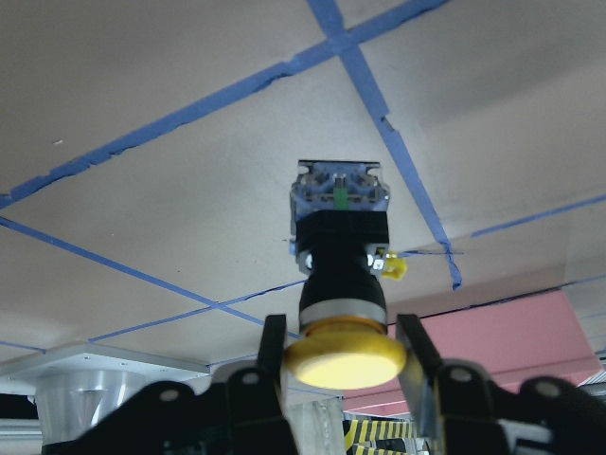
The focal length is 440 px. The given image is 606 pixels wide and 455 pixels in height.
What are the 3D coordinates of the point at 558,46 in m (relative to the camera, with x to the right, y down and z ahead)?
(0.113, -0.081, 0.201)

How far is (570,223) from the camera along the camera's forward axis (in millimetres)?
376

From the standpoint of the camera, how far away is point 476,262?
434 millimetres

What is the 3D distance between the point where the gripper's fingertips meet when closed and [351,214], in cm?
4.3

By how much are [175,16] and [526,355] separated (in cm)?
52.9

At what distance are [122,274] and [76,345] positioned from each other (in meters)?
0.218

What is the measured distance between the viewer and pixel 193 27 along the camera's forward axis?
17.0 cm

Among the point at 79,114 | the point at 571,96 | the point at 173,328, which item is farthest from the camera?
the point at 173,328

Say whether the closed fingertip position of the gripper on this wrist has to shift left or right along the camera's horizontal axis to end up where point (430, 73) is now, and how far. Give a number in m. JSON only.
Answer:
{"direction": "right", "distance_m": 0.044}

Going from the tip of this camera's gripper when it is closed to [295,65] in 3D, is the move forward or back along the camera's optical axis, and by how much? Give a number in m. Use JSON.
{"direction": "forward", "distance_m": 0.033}

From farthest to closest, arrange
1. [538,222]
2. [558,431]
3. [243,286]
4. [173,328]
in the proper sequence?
[173,328] → [243,286] → [538,222] → [558,431]

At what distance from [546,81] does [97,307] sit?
410mm

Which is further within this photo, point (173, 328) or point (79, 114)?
point (173, 328)

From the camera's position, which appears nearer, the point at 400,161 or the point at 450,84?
the point at 450,84

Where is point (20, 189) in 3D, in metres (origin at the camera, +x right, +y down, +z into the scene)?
(-0.162, -0.021, 0.246)

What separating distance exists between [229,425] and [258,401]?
0.050ft

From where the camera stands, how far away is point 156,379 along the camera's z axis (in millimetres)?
665

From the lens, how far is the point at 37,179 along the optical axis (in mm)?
241

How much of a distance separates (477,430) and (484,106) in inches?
7.46

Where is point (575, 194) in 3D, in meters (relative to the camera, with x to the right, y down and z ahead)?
(0.198, -0.023, 0.330)

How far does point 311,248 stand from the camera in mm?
159

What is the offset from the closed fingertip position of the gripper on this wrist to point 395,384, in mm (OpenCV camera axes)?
(97, 165, 409)

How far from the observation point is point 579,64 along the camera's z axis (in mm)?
212

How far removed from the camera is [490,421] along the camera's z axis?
8.5cm

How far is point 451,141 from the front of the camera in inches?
10.03

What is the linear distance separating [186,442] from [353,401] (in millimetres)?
517

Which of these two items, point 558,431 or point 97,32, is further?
point 97,32
